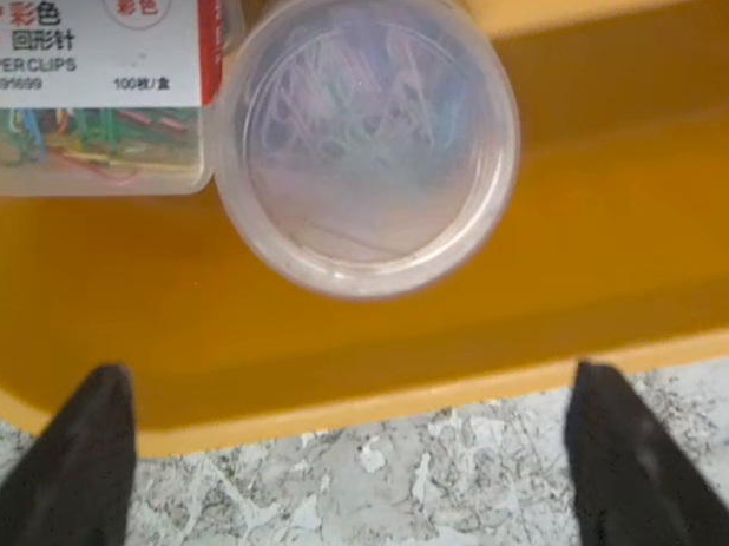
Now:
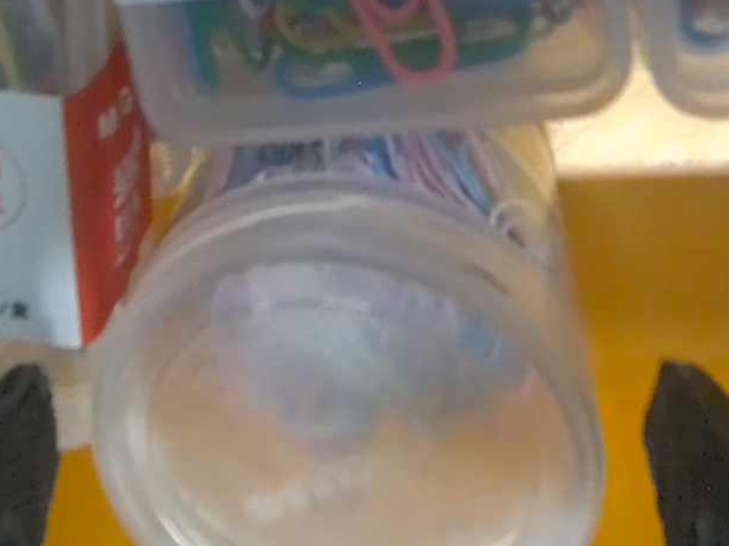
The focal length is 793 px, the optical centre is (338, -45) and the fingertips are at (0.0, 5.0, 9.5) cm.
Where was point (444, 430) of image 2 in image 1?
[423, 118]
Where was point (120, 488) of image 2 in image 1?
[234, 202]
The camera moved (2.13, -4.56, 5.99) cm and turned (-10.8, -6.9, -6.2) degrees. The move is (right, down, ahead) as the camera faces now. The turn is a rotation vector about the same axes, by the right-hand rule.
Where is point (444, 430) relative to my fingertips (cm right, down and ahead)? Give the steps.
Same point in image 1: (423, 118)
Lens distortion: small
With the camera's turn undone = (423, 118) rotated by (10.8, 6.9, 6.2) degrees = (508, -19)
Shift in y = -19 - 430 = -449 px
Pixels from centre = -19 - (-45) = 26 px
Depth = (focal length * move down - pixels from centre * move ahead) / shift = (793 * (-4.56) - 26 * 5.99) / (-449) = (-3616.08 - 155.74) / (-449) = -3771.82 / (-449) = 8.4 cm
Right of the camera ≈ 1.1 cm
Down from the camera ≈ 4.7 cm
Offset = (right, down, depth) - fingertips = (1.1, 4.7, 8.4) - (0.0, 5.0, 9.5) = (1.1, -0.3, -1.1) cm
Between the fingers? yes
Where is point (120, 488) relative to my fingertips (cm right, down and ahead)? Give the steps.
Same point in image 1: (234, 202)
Lens distortion: small
With the camera's turn undone = (234, 202) rotated by (10.8, 6.9, 6.2) degrees = (315, 37)
Shift in y = 37 - 488 = -451 px
Pixels from centre = 37 - (-45) = 82 px
Depth = (focal length * move down - pixels from centre * move ahead) / shift = (793 * (-4.56) - 82 * 5.99) / (-451) = (-3616.08 - 491.18) / (-451) = -4107.26 / (-451) = 9.1 cm
Right of the camera ≈ -2.5 cm
Down from the camera ≈ 5.7 cm
Offset = (right, down, depth) - fingertips = (-2.5, 5.7, 9.1) - (0.0, 5.0, 9.5) = (-2.5, 0.7, -0.4) cm
Between the fingers? maybe
